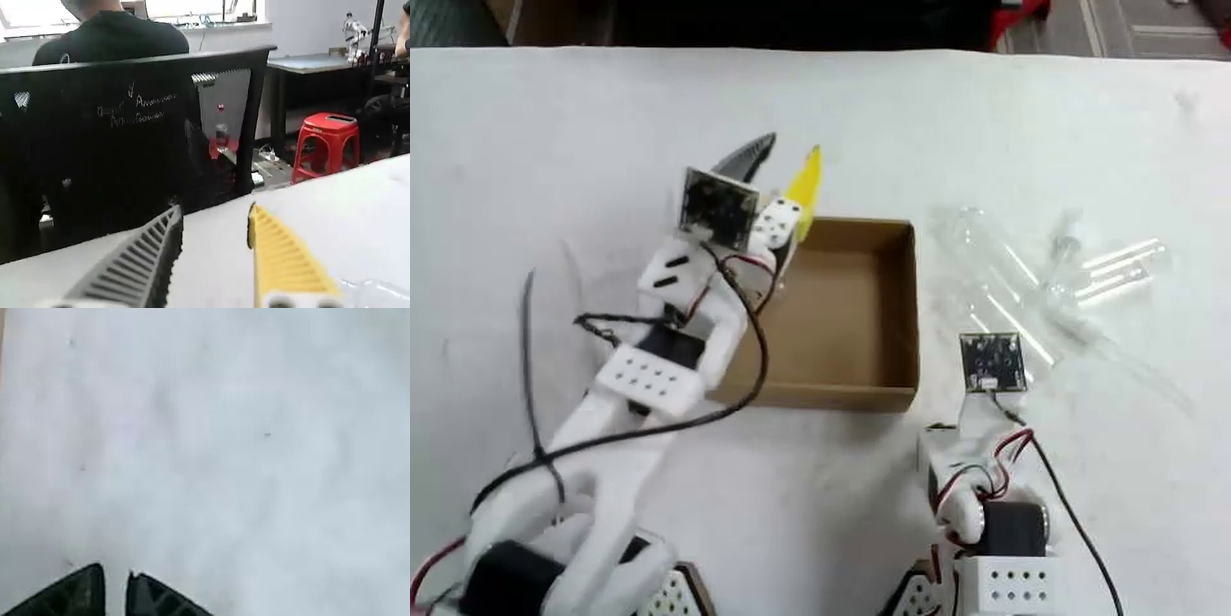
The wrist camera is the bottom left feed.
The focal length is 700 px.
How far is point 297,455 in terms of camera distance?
158 mm

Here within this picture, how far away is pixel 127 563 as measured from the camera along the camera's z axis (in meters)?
0.15

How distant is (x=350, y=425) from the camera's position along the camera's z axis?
0.16 m

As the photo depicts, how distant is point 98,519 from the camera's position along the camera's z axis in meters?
0.15

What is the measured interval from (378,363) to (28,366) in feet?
0.26

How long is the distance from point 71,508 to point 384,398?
7.4cm

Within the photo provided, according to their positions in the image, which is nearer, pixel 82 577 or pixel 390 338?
pixel 82 577

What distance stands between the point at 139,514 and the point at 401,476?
59 mm

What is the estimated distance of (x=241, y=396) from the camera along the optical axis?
0.524ft

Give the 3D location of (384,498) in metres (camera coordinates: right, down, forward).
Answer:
(0.040, 0.008, 0.158)

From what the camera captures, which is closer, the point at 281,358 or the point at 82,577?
the point at 82,577

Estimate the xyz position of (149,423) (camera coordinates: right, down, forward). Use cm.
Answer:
(-1.3, -0.9, 15.8)

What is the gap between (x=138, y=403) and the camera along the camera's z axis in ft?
0.52

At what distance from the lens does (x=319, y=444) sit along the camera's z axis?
0.522 ft

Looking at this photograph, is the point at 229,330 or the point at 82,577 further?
the point at 229,330

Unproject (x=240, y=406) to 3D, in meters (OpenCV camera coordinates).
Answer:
(0.008, -0.012, 0.159)

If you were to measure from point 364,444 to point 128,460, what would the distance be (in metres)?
0.05

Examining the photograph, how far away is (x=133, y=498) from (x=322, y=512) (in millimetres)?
42

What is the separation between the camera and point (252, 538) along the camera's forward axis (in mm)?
155

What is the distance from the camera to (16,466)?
155 mm
